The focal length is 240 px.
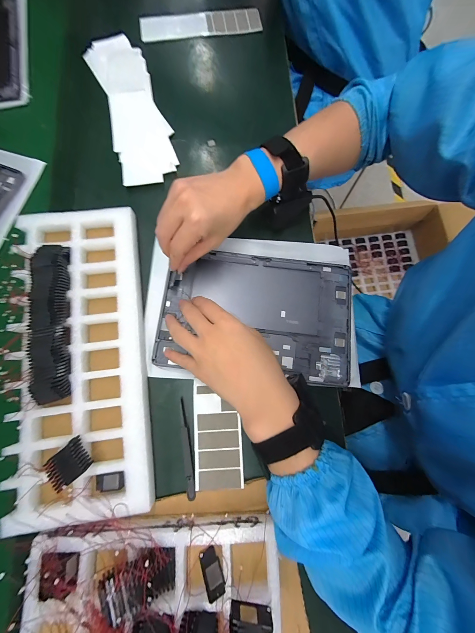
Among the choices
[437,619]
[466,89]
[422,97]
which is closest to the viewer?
[437,619]

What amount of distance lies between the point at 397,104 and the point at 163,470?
48.2 cm

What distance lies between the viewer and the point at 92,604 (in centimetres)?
22.9

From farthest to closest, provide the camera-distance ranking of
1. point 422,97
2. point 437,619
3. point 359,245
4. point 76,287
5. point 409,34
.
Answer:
1. point 359,245
2. point 409,34
3. point 76,287
4. point 422,97
5. point 437,619

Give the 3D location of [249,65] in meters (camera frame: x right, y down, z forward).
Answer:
(0.020, -0.429, 0.418)

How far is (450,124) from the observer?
216 millimetres

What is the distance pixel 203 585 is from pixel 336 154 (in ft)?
1.644

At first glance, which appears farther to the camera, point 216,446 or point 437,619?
point 216,446

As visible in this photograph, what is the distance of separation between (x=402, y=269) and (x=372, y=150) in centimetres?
80.7

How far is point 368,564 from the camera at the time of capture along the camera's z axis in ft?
0.621

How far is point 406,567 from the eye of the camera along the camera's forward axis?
200 millimetres

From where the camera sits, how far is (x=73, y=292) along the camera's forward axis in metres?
0.311

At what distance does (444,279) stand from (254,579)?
369 mm

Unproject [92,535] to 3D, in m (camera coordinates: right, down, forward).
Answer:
(-0.150, 0.227, 0.253)

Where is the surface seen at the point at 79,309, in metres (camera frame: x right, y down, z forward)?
(-0.200, -0.009, 0.309)

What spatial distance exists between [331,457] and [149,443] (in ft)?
0.655

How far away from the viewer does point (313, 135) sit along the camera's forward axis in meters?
0.297

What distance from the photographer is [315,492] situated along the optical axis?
7.90 inches

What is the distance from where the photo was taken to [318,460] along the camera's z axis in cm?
21.1

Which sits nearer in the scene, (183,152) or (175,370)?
(175,370)

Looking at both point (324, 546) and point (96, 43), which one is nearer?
point (324, 546)

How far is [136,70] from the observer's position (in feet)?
1.317

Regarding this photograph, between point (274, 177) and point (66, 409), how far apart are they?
0.363 m
